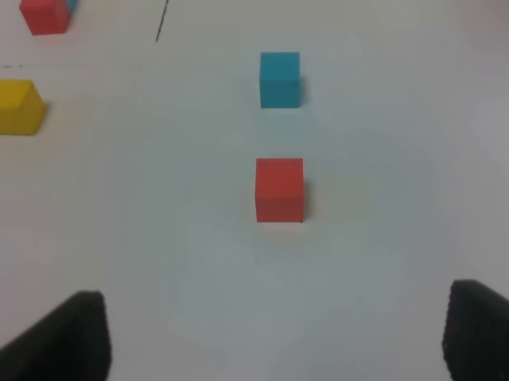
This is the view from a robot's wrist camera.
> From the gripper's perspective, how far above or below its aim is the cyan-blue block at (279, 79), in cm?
0.3 cm up.
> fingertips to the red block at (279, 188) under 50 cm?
Yes.
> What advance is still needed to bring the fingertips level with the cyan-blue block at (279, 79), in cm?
34.5 cm.
